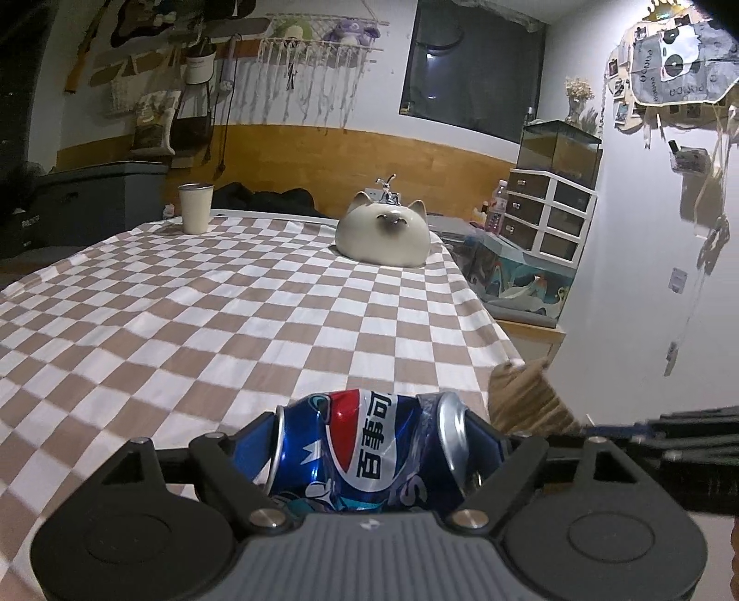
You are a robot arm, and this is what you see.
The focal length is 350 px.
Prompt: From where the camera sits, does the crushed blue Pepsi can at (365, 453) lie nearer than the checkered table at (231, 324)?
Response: Yes.

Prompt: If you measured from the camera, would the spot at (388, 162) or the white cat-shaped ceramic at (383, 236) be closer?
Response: The white cat-shaped ceramic at (383, 236).

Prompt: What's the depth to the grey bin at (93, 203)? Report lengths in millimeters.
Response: 1073 millimeters.

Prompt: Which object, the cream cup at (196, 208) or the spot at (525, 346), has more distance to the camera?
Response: The spot at (525, 346).

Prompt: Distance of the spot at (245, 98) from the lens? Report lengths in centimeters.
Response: 124.3 centimeters.

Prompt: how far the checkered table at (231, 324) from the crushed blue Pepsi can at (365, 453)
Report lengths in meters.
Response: 0.253 meters.

